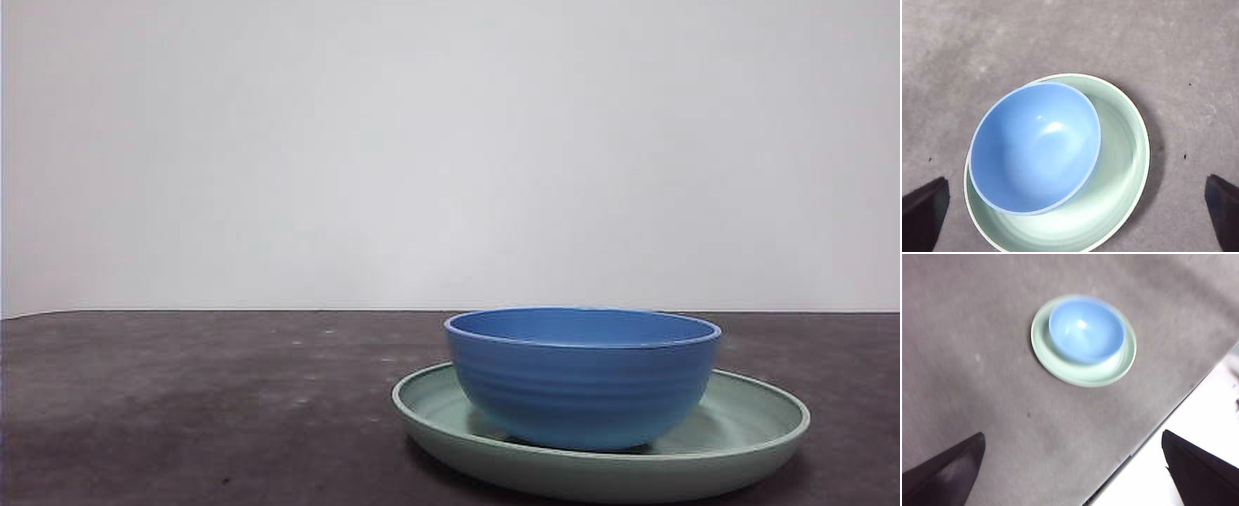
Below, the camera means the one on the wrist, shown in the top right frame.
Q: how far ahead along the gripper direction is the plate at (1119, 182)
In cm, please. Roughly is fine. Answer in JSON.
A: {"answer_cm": 20}
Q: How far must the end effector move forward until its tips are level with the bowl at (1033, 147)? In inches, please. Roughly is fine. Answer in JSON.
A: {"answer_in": 10}
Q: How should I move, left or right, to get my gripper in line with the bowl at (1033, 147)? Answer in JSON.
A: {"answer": "left"}
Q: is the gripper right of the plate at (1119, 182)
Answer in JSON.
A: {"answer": false}
